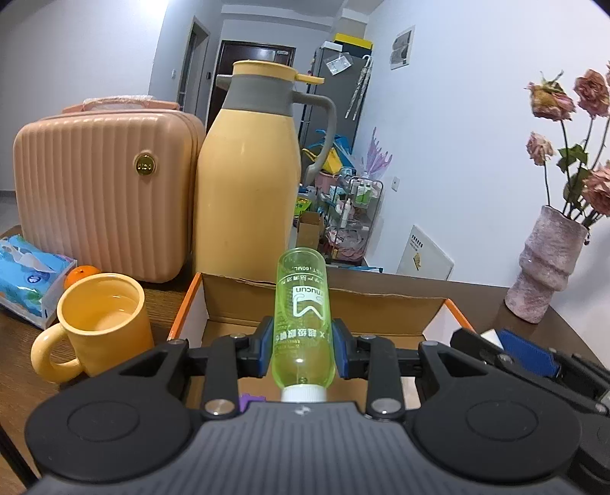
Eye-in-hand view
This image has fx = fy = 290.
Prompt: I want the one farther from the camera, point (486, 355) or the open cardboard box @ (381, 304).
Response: open cardboard box @ (381, 304)

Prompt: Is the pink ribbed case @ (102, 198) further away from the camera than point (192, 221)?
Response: Nope.

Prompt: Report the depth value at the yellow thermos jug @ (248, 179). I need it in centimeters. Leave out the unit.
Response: 31.6

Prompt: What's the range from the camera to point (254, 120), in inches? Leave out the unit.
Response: 11.8

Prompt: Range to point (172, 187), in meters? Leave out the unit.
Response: 0.306

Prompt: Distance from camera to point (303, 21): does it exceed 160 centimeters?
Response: Yep.

